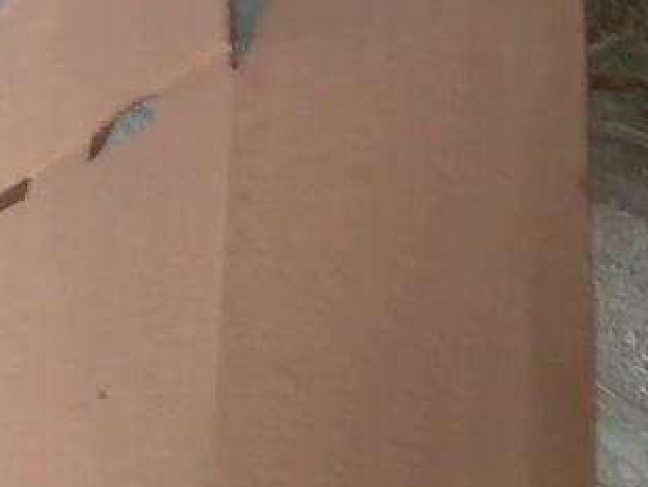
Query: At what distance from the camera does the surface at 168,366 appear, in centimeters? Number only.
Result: 10.1
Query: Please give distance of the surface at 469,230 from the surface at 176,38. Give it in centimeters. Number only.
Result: 5.8
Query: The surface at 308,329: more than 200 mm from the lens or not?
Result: nope
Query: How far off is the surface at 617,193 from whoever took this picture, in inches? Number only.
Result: 6.1
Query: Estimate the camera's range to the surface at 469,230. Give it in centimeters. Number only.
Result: 7.7
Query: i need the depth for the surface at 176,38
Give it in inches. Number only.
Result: 4.6
